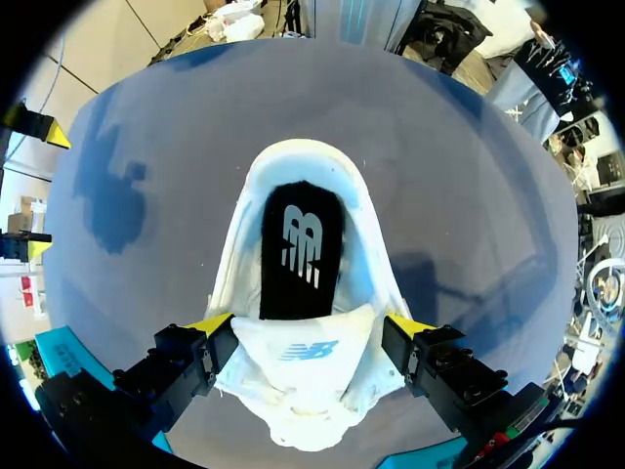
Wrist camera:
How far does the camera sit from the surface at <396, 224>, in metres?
approx. 0.195 metres
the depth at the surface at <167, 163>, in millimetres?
approx. 202 millimetres
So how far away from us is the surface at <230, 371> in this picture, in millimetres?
approx. 93 millimetres
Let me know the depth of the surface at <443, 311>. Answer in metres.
approx. 0.190 metres
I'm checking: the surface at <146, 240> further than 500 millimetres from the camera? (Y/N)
N
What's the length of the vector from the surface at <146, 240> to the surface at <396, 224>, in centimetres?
approx. 29.1 centimetres
